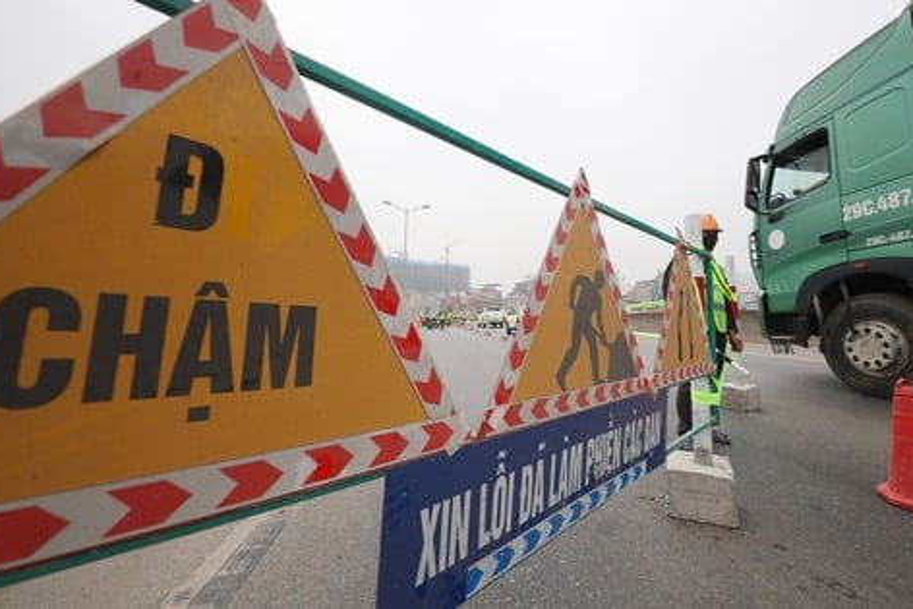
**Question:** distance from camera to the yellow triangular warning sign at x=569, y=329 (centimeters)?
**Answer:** 145.5 cm

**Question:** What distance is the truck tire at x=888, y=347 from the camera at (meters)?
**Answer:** 3.693 m

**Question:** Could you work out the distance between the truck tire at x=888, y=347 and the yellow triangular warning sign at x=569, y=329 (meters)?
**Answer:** 3.476 m

